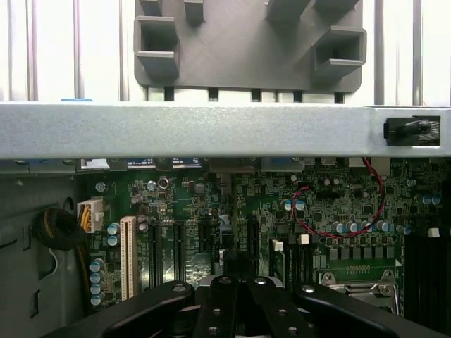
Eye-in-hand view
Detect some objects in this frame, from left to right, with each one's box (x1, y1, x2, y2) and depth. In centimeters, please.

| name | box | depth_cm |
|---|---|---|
| silver metal bar | [0, 102, 451, 159] | 8.3 |
| black cable bundle | [32, 208, 86, 251] | 17.1 |
| green circuit board | [84, 158, 448, 314] | 23.4 |
| cylindrical capacitor | [89, 258, 105, 273] | 22.4 |
| cylindrical capacitor | [89, 270, 104, 284] | 22.3 |
| cylindrical capacitor | [90, 292, 104, 306] | 22.4 |
| cylindrical capacitor | [90, 282, 104, 295] | 22.4 |
| cylindrical capacitor | [106, 223, 120, 236] | 22.6 |
| cylindrical capacitor | [107, 236, 119, 246] | 22.5 |
| beige expansion slot | [120, 216, 138, 301] | 22.0 |
| cylindrical capacitor | [138, 223, 148, 232] | 22.4 |
| black memory slot | [148, 221, 163, 288] | 23.2 |
| black memory slot | [173, 221, 186, 281] | 23.3 |
| black memory slot | [246, 216, 259, 275] | 23.6 |
| cylindrical capacitor | [295, 200, 305, 211] | 24.0 |
| cylindrical capacitor | [333, 222, 345, 233] | 24.1 |
| cylindrical capacitor | [346, 221, 359, 232] | 24.1 |
| cylindrical capacitor | [376, 220, 390, 232] | 24.3 |
| cylindrical capacitor | [396, 225, 412, 235] | 24.6 |
| cylindrical capacitor | [431, 195, 441, 205] | 24.8 |

